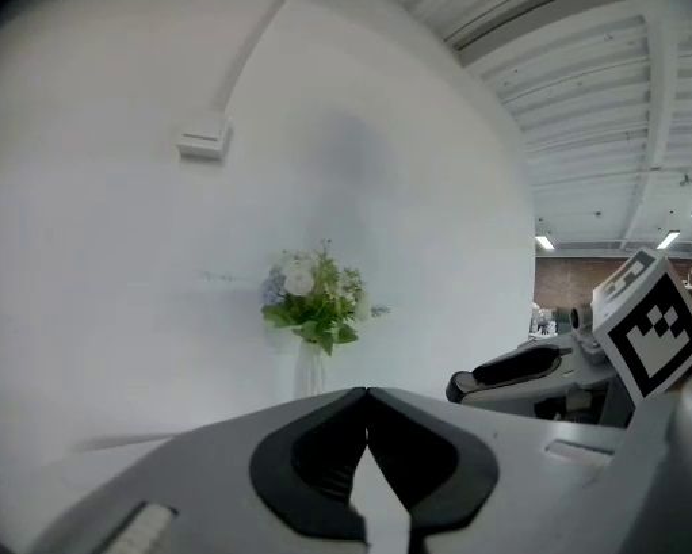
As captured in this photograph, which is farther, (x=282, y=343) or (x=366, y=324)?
(x=366, y=324)

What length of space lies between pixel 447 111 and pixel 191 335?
1.132 meters

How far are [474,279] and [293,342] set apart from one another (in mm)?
719

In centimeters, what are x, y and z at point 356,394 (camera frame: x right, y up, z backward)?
(0.5, -6.1, -9.5)

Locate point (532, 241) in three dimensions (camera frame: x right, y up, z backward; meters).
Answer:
(1.382, 0.291, -1.166)

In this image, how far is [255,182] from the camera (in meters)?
0.381

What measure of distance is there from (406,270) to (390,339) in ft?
0.658

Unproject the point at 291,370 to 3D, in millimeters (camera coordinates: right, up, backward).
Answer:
(-121, -202, -413)

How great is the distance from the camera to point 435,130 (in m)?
0.631

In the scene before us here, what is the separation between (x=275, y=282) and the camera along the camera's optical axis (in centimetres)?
29.3

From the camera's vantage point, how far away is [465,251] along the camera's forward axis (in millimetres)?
697

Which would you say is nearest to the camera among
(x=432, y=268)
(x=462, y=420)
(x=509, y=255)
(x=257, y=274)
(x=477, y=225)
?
(x=462, y=420)

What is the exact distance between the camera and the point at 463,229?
691mm

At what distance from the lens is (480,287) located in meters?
0.752

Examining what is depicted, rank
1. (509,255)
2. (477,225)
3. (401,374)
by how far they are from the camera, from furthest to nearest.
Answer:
1. (509,255)
2. (477,225)
3. (401,374)

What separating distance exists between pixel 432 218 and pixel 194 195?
2.058ft

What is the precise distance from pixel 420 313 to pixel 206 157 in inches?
25.80

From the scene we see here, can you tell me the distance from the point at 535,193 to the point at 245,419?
12.450 feet

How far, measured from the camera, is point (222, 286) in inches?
14.06

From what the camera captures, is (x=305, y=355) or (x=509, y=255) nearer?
(x=305, y=355)

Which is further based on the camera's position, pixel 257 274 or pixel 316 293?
pixel 257 274

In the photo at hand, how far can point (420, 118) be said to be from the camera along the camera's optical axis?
595 mm

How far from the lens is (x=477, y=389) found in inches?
5.87
